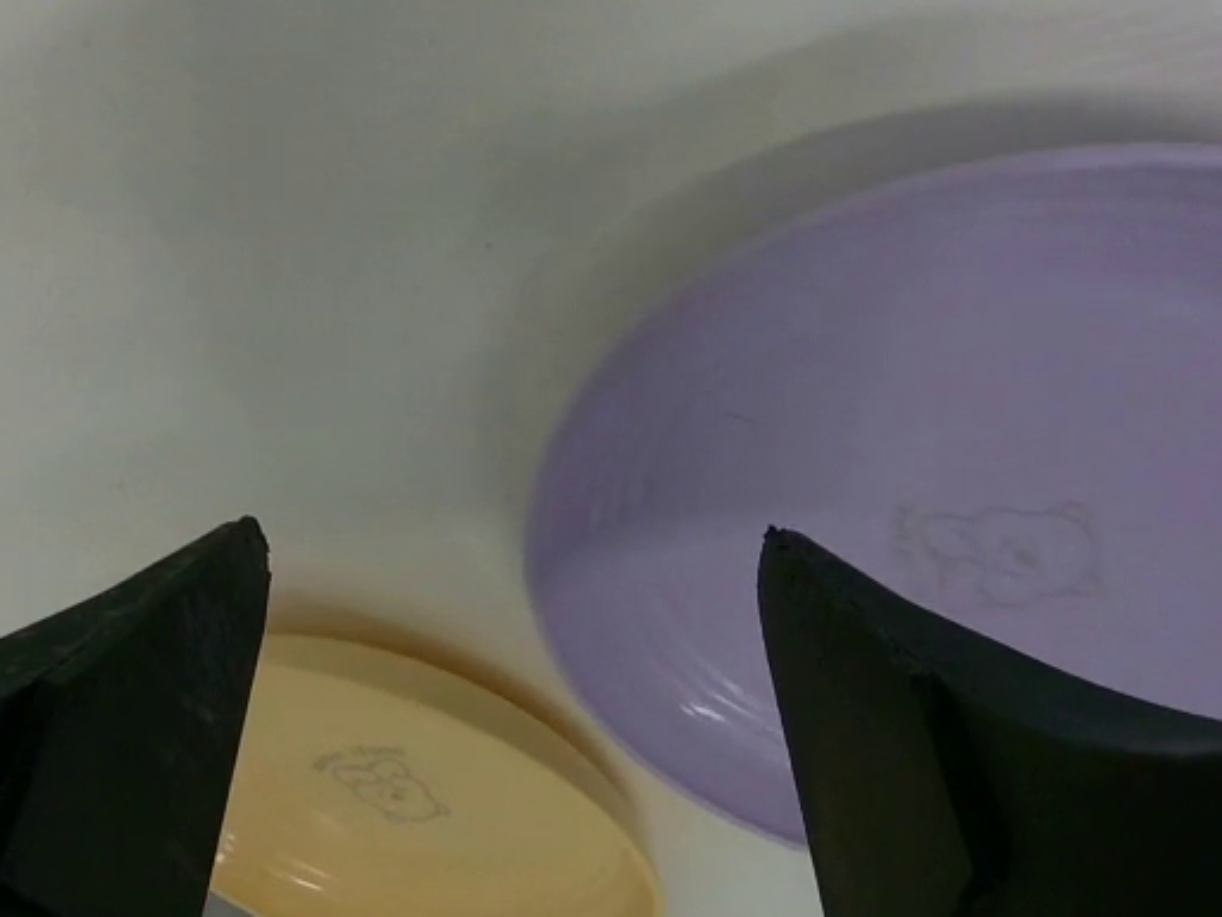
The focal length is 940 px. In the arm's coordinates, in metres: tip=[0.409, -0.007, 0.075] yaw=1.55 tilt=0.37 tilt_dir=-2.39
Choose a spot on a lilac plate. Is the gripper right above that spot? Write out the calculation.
Lilac plate: at (1015, 379)
Going straight down, the gripper lands at: (595, 372)
Error right in the picture ≈ 0.079 m
Error up in the picture ≈ 0.012 m
Picture right, in the arm's axes = (cos(yaw), sin(yaw)) = (cos(1.55), sin(1.55)) = (0.021, 1.000)
Picture up, in the arm's axes = (-sin(yaw), cos(yaw)) = (-1.000, 0.021)
Move = error right · picture right + error up · picture up = 0.079 · (0.021, 1.000) + 0.012 · (-1.000, 0.021) = (-0.010, 0.079) m
Target = tip + move = (0.409, -0.007) + (-0.010, 0.079) = (0.399, 0.072) m
Distance to move = √((-0.010)² + 0.079²) = 0.080 m
Lined up (within 0.02 m)? 0.080 ≥ 0.02, so no
